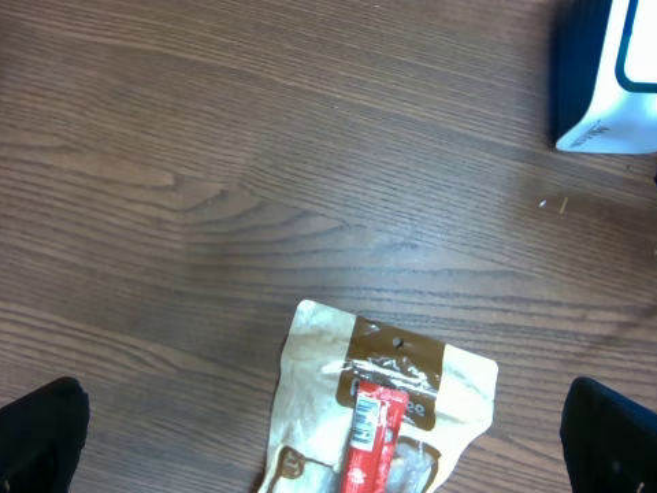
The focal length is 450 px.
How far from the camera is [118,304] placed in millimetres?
324

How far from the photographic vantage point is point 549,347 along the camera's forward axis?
0.34 meters

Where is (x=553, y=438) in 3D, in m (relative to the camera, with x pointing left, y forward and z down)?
(-0.046, 0.090, 0.039)

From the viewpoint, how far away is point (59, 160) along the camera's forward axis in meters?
0.33

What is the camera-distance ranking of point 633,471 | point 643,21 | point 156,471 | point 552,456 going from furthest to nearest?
point 156,471 → point 643,21 → point 552,456 → point 633,471

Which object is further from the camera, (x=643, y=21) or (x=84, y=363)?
(x=84, y=363)

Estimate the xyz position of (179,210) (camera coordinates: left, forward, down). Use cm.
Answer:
(11.1, 32.9, -2.7)

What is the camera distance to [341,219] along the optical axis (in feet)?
1.09

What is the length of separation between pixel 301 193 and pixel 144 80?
14.7 cm

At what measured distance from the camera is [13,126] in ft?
1.07

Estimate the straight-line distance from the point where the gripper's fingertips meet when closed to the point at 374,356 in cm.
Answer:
22.8

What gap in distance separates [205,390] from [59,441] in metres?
0.25

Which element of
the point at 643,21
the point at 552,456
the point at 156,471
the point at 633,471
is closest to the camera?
the point at 633,471

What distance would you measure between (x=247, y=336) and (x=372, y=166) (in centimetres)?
15.8

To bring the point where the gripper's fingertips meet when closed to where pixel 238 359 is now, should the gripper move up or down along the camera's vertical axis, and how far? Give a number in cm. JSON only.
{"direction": "down", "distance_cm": 4.9}

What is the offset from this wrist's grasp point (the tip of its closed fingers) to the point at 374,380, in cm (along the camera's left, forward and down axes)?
(-3.4, 20.9, 5.7)

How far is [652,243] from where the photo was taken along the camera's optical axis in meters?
0.34

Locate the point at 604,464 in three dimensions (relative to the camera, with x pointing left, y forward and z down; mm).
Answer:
(-47, 77, 38)

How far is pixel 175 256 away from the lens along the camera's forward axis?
32.7 cm

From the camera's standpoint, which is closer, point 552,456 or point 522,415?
point 552,456

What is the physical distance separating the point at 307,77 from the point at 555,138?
196 mm

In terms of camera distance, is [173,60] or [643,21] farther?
[173,60]

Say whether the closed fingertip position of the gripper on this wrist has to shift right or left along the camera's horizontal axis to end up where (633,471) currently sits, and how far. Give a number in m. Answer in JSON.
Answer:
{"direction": "right", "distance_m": 0.050}

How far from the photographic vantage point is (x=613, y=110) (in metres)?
0.28

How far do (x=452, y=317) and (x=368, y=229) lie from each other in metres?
0.09

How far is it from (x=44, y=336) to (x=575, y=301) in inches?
15.68

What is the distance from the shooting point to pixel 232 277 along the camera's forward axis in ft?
1.08
